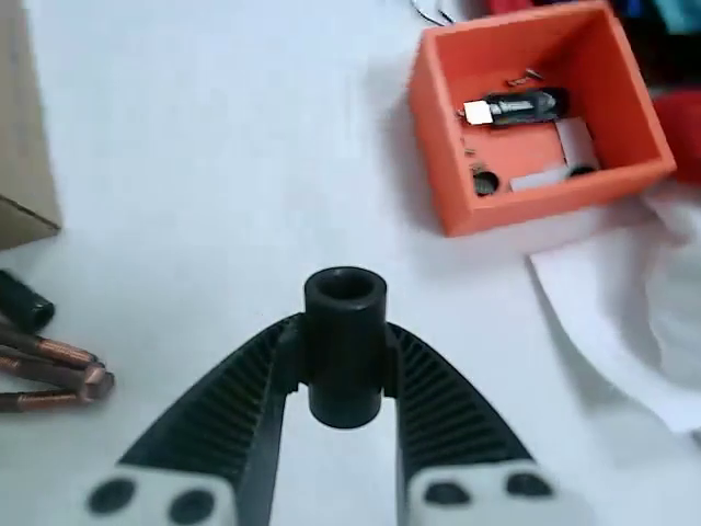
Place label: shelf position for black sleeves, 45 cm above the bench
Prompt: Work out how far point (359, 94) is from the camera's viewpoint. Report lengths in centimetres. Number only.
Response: 29.0

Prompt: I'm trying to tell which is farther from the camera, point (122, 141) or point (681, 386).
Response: point (122, 141)

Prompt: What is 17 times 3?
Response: 17 times 3 is 51.

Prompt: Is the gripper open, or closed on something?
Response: The gripper is closed on a black cylindrical part.

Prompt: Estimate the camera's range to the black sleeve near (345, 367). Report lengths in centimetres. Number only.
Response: 12.3

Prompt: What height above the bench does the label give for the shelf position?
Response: The label gives 45 cm above the bench.

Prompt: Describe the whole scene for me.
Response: A gripper holds a short black tube above a white surface. An orange container with small odds and ends inside sits at the upper right, next to some white material. On the left are part of a cardboard box, another black piece and a few copper-coloured rods.

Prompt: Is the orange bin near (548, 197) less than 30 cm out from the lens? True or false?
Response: true

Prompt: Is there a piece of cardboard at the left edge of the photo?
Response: Yes, part of a brown cardboard box shows at the upper left.

